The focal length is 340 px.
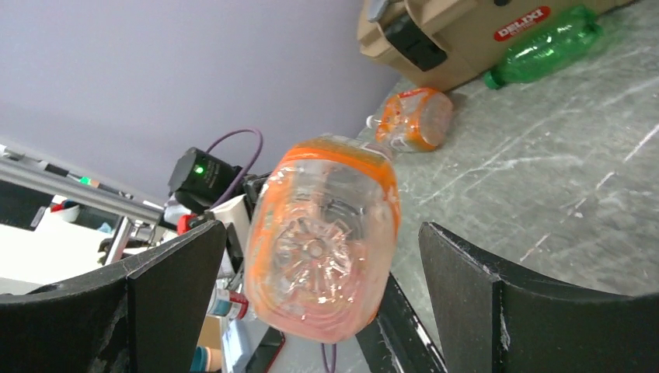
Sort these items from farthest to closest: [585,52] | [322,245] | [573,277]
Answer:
[585,52] > [573,277] > [322,245]

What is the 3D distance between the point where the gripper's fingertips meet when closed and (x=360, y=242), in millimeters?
26

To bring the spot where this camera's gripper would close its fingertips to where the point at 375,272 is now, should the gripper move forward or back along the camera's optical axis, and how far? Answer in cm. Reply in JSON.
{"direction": "forward", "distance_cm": 2.1}

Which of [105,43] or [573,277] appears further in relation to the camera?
[105,43]

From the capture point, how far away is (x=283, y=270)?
17.4cm

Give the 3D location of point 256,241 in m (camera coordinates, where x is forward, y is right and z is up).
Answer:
(0.175, -0.041, -0.029)

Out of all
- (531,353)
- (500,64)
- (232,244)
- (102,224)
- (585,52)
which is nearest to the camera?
(531,353)

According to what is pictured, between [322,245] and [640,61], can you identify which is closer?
[322,245]

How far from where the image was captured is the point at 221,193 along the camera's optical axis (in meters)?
0.39

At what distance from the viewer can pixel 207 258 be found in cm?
13.0

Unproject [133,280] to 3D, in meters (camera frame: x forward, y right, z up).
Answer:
(0.082, -0.050, -0.023)

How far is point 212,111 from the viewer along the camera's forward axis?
73.5cm

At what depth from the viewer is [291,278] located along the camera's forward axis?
17.4cm

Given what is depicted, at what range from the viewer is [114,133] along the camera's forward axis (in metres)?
0.70

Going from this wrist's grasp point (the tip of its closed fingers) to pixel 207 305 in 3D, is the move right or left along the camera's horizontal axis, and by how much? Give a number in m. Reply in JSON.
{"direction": "left", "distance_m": 0.043}

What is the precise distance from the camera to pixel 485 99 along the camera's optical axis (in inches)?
22.84

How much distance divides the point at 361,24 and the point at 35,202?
2.760 ft

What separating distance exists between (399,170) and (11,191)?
0.87m

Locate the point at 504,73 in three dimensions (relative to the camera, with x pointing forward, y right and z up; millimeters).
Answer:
(538, 272, 179)

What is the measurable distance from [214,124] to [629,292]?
74.4cm

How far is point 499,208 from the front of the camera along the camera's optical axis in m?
0.48

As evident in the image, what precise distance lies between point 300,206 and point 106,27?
0.67 metres

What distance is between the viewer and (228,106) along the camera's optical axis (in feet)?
2.42

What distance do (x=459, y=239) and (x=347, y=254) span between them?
0.219 ft

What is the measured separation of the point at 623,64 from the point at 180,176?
56.6 cm

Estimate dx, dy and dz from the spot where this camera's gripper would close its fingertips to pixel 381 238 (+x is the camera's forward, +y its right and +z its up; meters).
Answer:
(0.015, 0.028, -0.008)

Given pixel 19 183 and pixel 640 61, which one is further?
pixel 19 183
